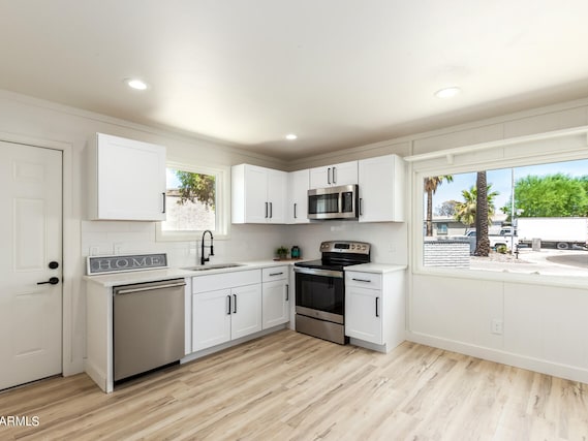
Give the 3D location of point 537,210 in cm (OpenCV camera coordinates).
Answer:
(236, -10, 305)

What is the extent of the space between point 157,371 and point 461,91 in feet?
11.9

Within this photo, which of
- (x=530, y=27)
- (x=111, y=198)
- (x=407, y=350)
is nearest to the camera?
(x=530, y=27)

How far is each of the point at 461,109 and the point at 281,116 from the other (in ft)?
5.59

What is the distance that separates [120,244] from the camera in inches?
127

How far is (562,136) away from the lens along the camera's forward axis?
2811 millimetres

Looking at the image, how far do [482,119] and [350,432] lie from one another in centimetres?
310

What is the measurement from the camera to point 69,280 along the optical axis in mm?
2918

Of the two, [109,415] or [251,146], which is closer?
[109,415]

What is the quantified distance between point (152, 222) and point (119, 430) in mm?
1957

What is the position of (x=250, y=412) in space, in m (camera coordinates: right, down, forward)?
(-0.32, 1.41, 2.34)

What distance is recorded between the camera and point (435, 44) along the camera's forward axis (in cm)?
192

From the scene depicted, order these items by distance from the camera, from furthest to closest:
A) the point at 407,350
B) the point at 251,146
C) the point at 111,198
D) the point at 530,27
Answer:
the point at 251,146 → the point at 407,350 → the point at 111,198 → the point at 530,27

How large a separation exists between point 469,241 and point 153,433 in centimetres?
335

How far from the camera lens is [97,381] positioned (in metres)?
2.72

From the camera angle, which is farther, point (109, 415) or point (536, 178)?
point (536, 178)

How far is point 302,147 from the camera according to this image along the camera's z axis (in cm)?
429

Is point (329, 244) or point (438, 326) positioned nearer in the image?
point (438, 326)

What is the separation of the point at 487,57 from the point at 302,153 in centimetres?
283

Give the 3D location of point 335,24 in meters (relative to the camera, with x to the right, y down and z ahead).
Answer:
(0.23, -1.08, 1.74)

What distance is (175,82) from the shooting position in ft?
7.98

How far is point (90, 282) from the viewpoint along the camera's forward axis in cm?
289

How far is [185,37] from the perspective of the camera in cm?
187
